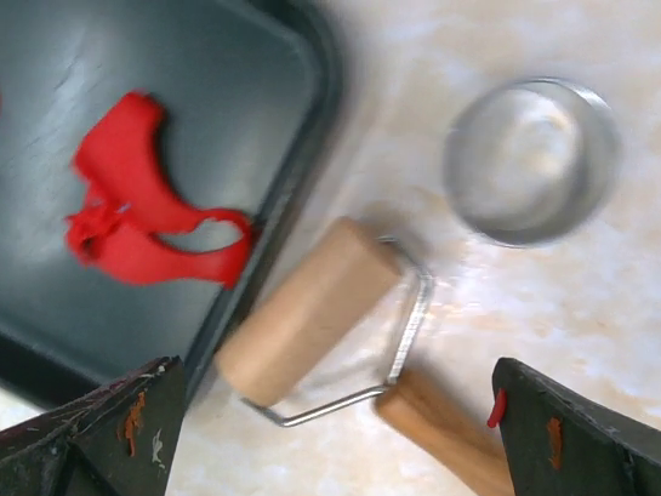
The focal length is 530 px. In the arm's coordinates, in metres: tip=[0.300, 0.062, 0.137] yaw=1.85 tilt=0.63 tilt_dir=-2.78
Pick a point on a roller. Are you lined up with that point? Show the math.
Roller: at (347, 273)
Spot straight below the gripper: (351, 295)
Gap right in the picture ≈ -0.002 m
Gap up in the picture ≈ 0.010 m
Picture right, in the arm's axes = (cos(yaw), sin(yaw)) = (cos(1.85), sin(1.85)) = (-0.276, 0.961)
Picture up, in the arm's axes = (-sin(yaw), cos(yaw)) = (-0.961, -0.276)
Move = gap right * picture right + gap up * picture up = -0.002 * (-0.276, 0.961) + 0.010 * (-0.961, -0.276) = (-0.009, -0.005) m
Target = tip + move = (0.300, 0.062) + (-0.009, -0.005) = (0.291, 0.057) m
Length of the move = sqrt((-0.009)^2 + (-0.005)^2) = 0.010 m
Lined up (within 0.02 m)? 0.010 < 0.02, so yes
